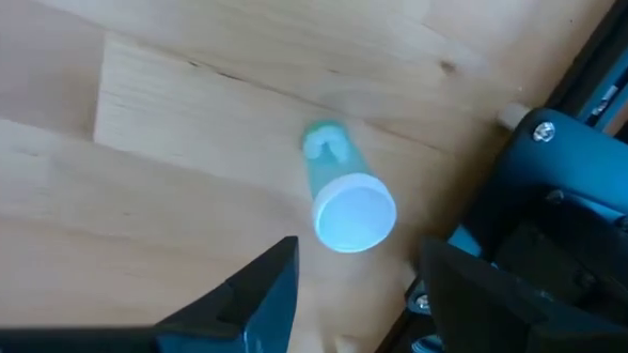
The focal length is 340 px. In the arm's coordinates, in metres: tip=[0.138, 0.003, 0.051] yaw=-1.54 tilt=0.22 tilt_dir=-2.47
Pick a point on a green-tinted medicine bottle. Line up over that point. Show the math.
Green-tinted medicine bottle: pixel (344, 196)
Going straight down, the gripper lands at: (365, 239)
Error right in the image: about -0.008 m
Error up in the image: about 0.016 m
Image right, in the arm's axes = (cos(yaw), sin(yaw)) = (cos(-1.54), sin(-1.54)) = (0.031, -1.000)
Image up, in the arm's axes = (-sin(yaw), cos(yaw)) = (1.000, 0.031)
Move = error right * image right + error up * image up = -0.008 * (0.031, -1.000) + 0.016 * (1.000, 0.031) = (0.016, 0.008) m
New position = tip + move = (0.138, 0.003) + (0.016, 0.008) = (0.154, 0.011) m
Length of the move = sqrt(0.016^2 + 0.008^2) = 0.018 m
Lined up to begin with (within 0.02 m)? 0.018 < 0.02, so yes
